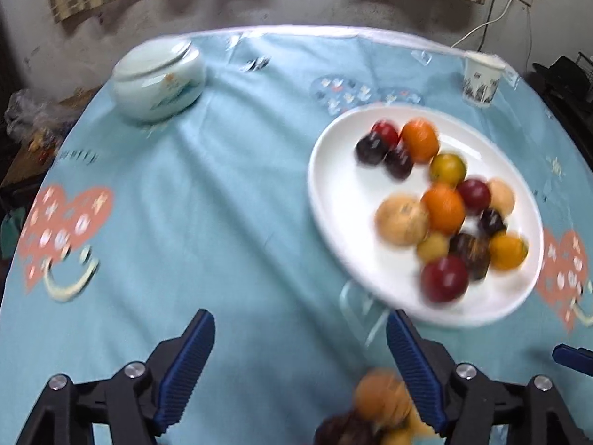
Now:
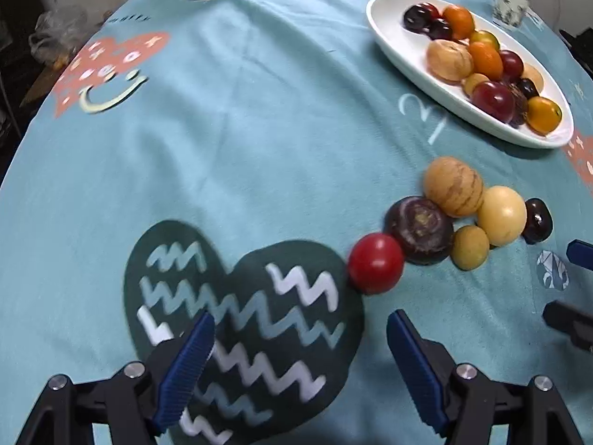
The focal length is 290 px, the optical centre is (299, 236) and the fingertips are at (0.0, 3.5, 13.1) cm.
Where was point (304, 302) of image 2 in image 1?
out of view
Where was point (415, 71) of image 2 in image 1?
[356, 269]
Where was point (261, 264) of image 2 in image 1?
out of view
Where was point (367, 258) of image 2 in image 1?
out of view
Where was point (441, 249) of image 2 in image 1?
out of view
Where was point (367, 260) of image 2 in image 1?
out of view
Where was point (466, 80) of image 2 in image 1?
[418, 248]
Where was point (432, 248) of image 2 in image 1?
out of view
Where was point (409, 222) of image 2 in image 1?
[334, 444]
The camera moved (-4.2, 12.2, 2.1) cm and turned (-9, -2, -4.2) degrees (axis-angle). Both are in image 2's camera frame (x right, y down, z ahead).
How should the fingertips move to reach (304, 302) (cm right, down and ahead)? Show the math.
Match in image 1: out of view, so can't triangulate
Estimated depth: about 14.8 cm
Right of the camera = (x - centre x) * depth / focal length = (304 - 299) * 14.8 / 290 = 0.3 cm
Down from the camera = (y - centre y) * depth / focal length = (302 - 236) * 14.8 / 290 = 3.4 cm
Offset = (right, down, depth) - fingertips = (0.3, 3.4, 14.8) - (0.0, 3.5, 13.1) = (0.3, -0.1, 1.7) cm
Would the fingertips close on that exact spot? no
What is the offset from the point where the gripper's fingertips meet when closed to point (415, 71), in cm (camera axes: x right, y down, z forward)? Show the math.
Match in image 1: (356, 269)
Lens distortion: too large to triangulate
Estimated depth: about 18.0 cm
Right of the camera: about 8.8 cm
Down from the camera: about -12.5 cm
Offset = (right, down, depth) - fingertips = (8.8, -12.5, 18.0) - (0.0, 3.5, 13.1) = (8.8, -16.0, 4.9) cm
Would the fingertips close on that exact spot? no
